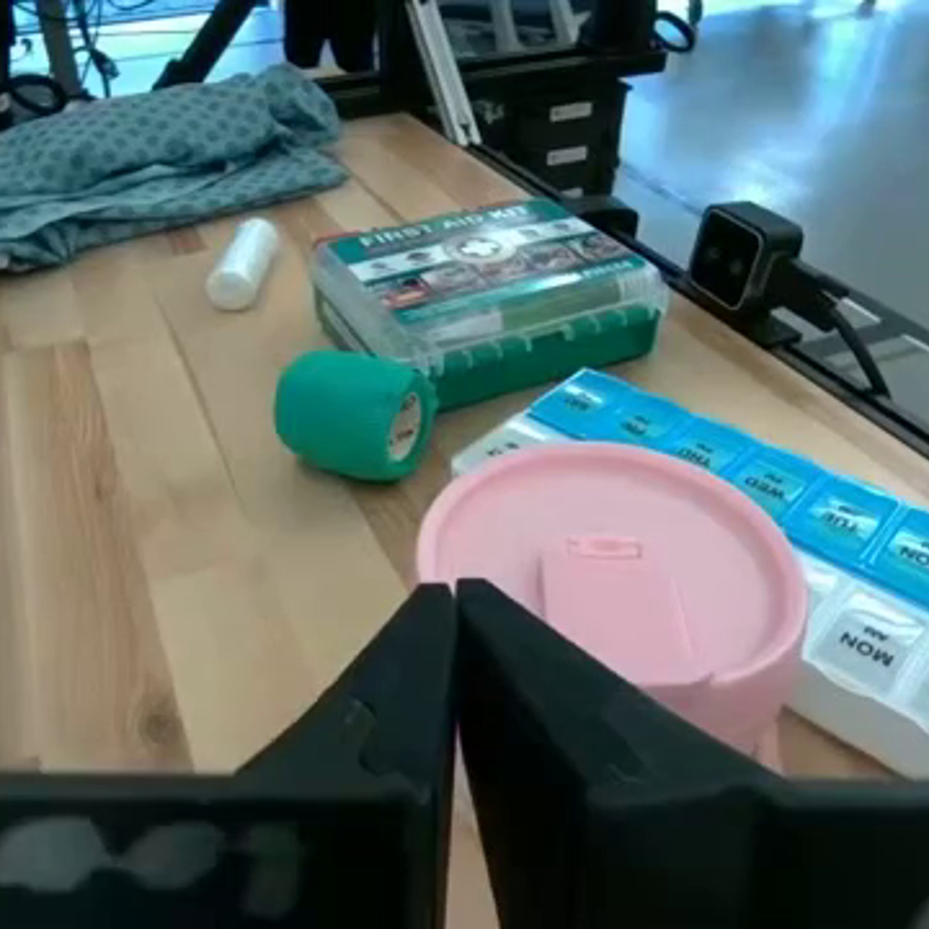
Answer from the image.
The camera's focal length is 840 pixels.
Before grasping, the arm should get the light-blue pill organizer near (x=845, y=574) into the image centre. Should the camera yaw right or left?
right
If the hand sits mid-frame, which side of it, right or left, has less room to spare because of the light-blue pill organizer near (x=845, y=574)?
right
